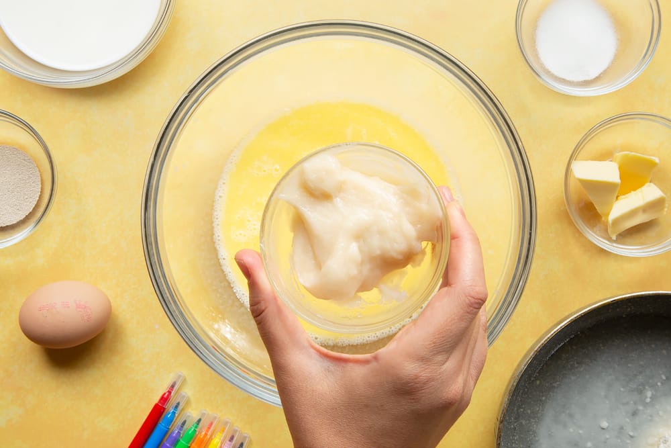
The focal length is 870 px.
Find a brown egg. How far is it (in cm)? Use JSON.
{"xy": [64, 314], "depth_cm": 51.0}
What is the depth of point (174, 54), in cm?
53.5
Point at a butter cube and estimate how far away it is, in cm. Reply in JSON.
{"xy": [598, 183], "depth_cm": 51.5}
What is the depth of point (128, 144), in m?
0.53
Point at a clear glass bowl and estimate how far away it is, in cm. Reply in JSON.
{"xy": [284, 91], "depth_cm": 51.4}
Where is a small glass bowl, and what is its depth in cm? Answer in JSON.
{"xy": [372, 302], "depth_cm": 47.5}
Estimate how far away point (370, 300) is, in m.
0.48
